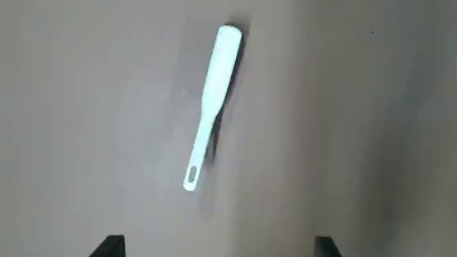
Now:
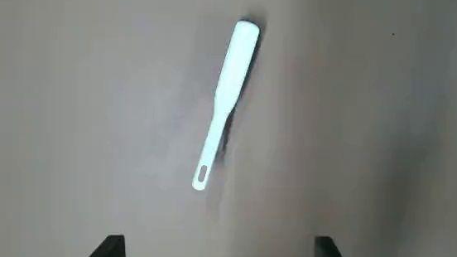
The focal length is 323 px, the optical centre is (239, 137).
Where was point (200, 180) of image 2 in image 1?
[190, 180]
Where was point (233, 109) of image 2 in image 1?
[221, 112]
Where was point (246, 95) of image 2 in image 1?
[233, 98]
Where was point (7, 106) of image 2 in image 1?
[3, 117]
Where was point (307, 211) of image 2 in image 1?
[299, 209]
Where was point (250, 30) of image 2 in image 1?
[232, 34]
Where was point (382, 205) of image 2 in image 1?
[372, 199]
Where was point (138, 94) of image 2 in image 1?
[129, 101]
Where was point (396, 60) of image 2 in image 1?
[377, 56]
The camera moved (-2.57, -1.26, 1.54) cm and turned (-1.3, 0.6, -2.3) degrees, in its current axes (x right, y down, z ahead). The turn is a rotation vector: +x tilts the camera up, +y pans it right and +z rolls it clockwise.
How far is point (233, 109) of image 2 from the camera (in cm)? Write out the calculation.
Match in image 1: (221, 112)
Lens distortion: small
Without the rotation = (221, 112) rotated by (1.3, -0.6, 2.3) degrees = (219, 104)
Shift in x = 219 − 233 = -14 px
Pixels from centre = 219 − 239 = -20 px
Depth = (focal length × move right − pixels from centre × move ahead) / shift = (323 × (-2.57) − (-20) × 1.54) / (-14) = (-830.11 − (-30.8)) / (-14) = -799.31 / (-14) = 57.1 cm
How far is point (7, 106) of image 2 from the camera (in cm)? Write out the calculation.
Match in image 1: (3, 117)
Lens distortion: small
Without the rotation = (3, 117) rotated by (1.3, -0.6, 2.3) degrees = (-2, 100)
Shift in x = -2 − 7 = -9 px, too small to triangulate
Estimated depth ≈ 57.8 cm
